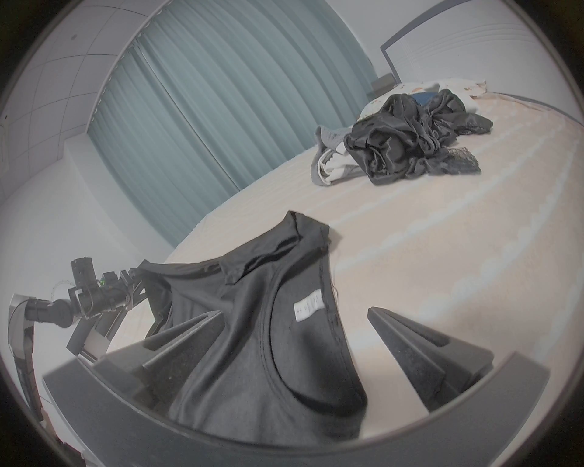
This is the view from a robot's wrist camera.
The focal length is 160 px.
Input: what depth is pixel (220,212) at
I need it in centimetres.
Output: About 97.5 cm from the camera.
Input: Is it the case that pixel (297,336) lies farther from the camera than pixel (223,211)? (yes/no)
Output: No
Input: How far from the camera would you say pixel (195,306) is, in centimetres?
Output: Roughly 24.8 cm from the viewpoint.
Input: Can you tell how far pixel (151,185) is from the camera, in centimetres?
Output: Roughly 160.5 cm.
